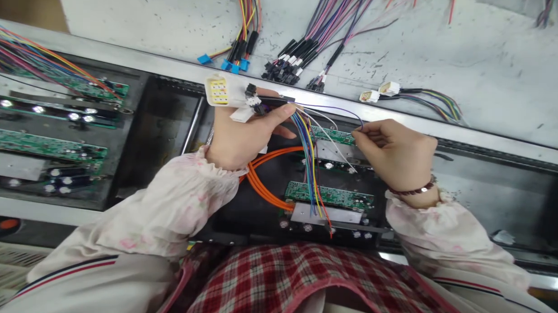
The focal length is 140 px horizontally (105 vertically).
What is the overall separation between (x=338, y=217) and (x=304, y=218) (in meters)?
0.06

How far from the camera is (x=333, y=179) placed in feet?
0.81

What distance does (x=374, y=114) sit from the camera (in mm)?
241

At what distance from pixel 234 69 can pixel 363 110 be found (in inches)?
9.62

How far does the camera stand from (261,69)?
0.26m

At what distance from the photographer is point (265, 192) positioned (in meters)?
0.23

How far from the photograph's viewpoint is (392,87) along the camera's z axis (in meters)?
0.24

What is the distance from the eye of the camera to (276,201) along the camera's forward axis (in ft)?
0.77

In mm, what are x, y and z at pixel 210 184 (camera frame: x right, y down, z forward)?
(-67, 36, 145)

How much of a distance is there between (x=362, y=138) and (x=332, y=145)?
0.04 m

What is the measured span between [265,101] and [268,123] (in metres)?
0.04

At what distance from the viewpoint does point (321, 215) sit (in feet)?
0.72

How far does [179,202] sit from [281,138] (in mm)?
173

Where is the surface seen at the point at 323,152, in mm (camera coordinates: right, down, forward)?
(70, -9, 216)

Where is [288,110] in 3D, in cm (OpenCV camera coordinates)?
(1.1, -7.0, 16.0)

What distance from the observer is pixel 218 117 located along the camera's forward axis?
13.9 cm

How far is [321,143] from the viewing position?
8.47 inches

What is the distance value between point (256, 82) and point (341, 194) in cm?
29.5
